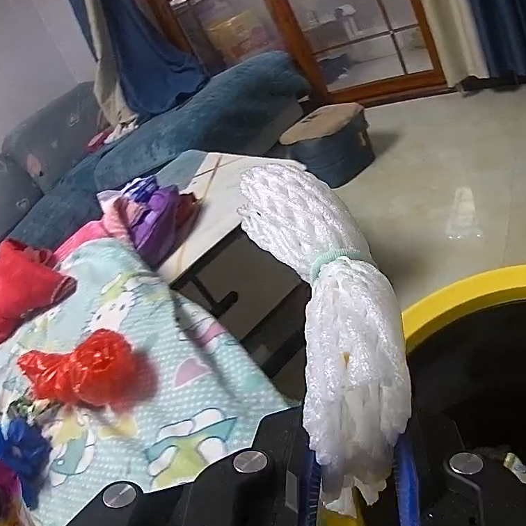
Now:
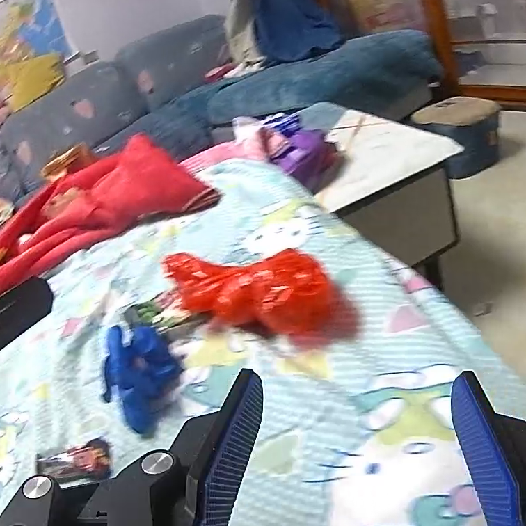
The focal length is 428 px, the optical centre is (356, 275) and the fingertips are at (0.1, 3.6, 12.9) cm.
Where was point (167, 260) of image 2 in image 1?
[20, 360]
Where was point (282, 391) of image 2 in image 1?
[106, 453]
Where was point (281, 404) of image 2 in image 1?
[107, 464]
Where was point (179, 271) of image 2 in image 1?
[28, 368]
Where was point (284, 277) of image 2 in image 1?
[87, 359]
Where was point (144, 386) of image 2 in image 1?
[24, 468]
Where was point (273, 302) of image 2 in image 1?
[79, 383]
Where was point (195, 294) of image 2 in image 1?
[40, 385]
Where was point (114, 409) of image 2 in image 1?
[16, 491]
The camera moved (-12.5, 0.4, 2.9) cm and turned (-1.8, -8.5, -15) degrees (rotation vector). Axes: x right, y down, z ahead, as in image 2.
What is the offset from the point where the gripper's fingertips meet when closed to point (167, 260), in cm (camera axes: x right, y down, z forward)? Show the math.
In image 1: (20, 360)
Lens distortion: too large to triangulate
Depth by eye ≈ 32.0 cm
Right of the camera ≈ -15.2 cm
Down from the camera ≈ -1.2 cm
Offset = (right, down, depth) - fingertips = (-15.2, -1.2, 32.0) - (0.1, 3.6, 12.9) = (-15.3, -4.8, 19.1) cm
Is that point where the fingertips would close? no
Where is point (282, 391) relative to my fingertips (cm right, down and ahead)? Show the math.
In image 1: (106, 453)
Lens distortion: too large to triangulate
Depth by eye ≈ 25.6 cm
Right of the camera ≈ -4.6 cm
Down from the camera ≈ 7.2 cm
Offset = (right, down, depth) - fingertips = (-4.6, 7.2, 25.6) - (0.1, 3.6, 12.9) = (-4.7, 3.6, 12.7) cm
Is that point where the fingertips would close? no
